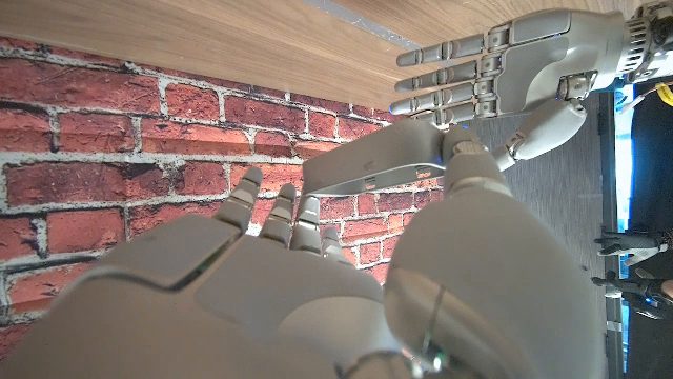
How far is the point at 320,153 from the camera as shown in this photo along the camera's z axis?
613 millimetres

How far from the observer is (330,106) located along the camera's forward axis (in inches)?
25.06

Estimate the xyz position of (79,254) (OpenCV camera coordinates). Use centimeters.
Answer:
(-40.1, 8.0, 35.8)

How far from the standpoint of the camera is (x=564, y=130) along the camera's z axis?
0.229 meters

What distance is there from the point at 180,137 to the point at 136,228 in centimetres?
16.5

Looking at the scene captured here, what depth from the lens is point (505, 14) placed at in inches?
14.01

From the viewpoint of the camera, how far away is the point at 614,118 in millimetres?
1518

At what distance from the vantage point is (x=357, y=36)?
0.378m

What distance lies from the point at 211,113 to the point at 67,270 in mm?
317

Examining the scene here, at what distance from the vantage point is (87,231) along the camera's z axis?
0.364m

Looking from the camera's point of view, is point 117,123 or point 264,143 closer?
point 117,123

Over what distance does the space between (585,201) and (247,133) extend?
203.0cm

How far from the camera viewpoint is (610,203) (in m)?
1.476

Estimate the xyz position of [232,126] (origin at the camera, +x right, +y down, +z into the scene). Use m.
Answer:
(-0.223, -0.135, 0.483)

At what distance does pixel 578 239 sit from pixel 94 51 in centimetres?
229.3

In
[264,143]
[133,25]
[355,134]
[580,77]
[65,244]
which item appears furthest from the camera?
[355,134]

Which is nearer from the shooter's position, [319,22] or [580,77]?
[580,77]
